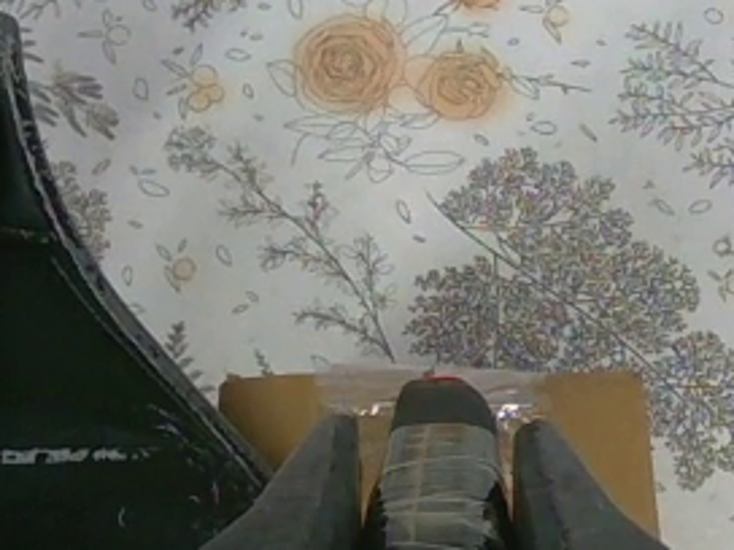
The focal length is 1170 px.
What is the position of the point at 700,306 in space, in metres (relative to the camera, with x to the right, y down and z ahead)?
(0.110, 0.010, 0.377)

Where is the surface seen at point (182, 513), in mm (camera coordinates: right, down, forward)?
(-35, 46, 225)

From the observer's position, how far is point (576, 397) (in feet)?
0.770

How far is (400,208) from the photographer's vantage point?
15.71 inches

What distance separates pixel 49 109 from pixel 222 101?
62mm

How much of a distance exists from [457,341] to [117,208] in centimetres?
12.7

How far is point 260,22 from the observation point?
1.400 feet

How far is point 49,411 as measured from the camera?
214 millimetres

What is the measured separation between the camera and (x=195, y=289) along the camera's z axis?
398 millimetres

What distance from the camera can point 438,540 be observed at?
115 mm

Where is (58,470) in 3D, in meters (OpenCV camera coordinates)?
(-0.055, 0.036, 0.214)

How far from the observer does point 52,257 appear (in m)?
0.212

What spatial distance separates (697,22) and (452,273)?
0.418ft

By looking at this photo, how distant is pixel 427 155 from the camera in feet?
1.326

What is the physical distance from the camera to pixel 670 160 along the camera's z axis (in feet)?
1.292

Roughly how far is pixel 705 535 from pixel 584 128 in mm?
143
